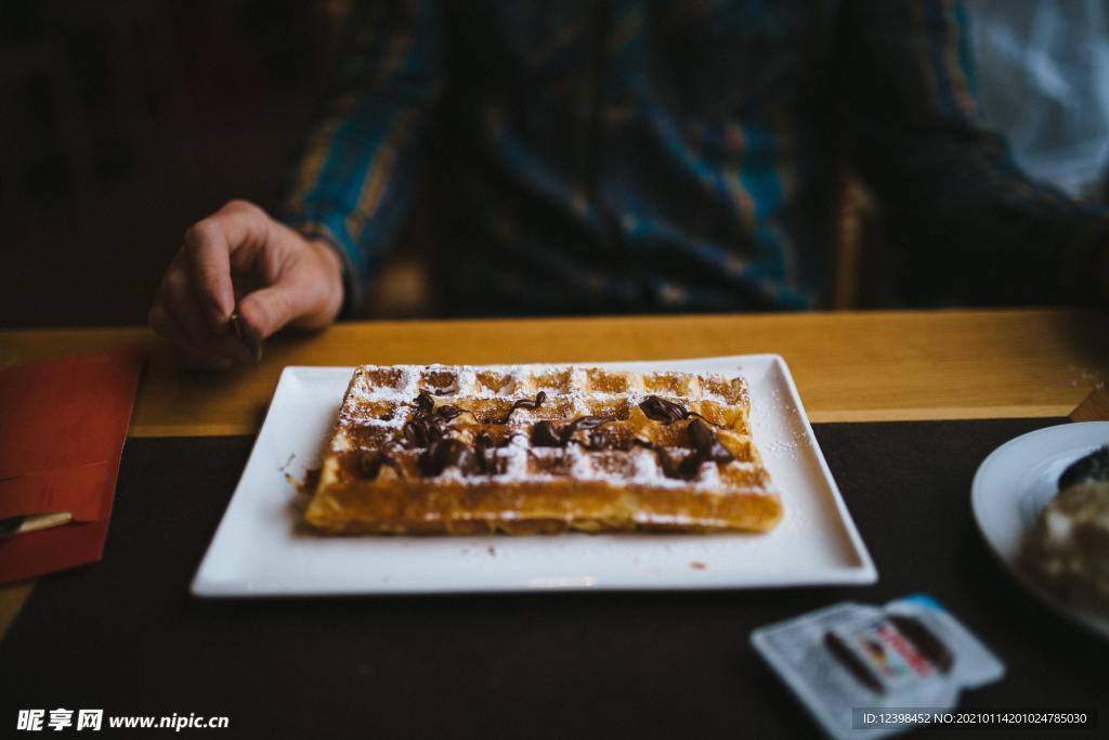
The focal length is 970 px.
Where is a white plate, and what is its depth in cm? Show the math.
Pixel: (532, 560)
Edge pixels: (216, 533), (847, 516)
Apparent size = sqrt((847 - 216)^2 + (533 - 516)^2) = 631 px
Physical size: about 25.2 cm
Depth = focal length * physical size / apparent size = 970 * 25.2 / 631 = 38.7 cm
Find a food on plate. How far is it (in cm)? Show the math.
Pixel: (540, 452)
Edge pixels: (327, 452), (759, 458)
Apparent size = sqrt((759 - 327)^2 + (458 - 452)^2) = 432 px
Physical size: about 18.4 cm
Depth = focal length * physical size / apparent size = 970 * 18.4 / 432 = 41.3 cm
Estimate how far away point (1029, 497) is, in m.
0.395
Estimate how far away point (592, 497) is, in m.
0.389
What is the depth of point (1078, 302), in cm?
57.1
